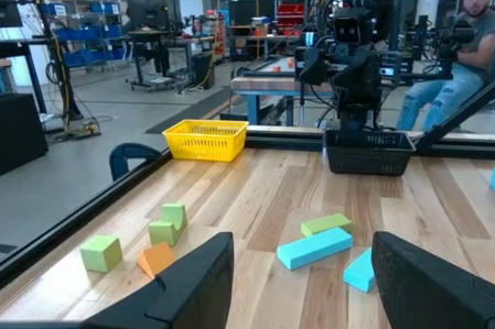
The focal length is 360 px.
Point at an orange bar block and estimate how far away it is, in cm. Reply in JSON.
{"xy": [157, 258], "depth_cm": 39.0}
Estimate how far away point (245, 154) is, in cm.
74.7
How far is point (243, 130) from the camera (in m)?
0.74
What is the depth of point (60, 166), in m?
3.08
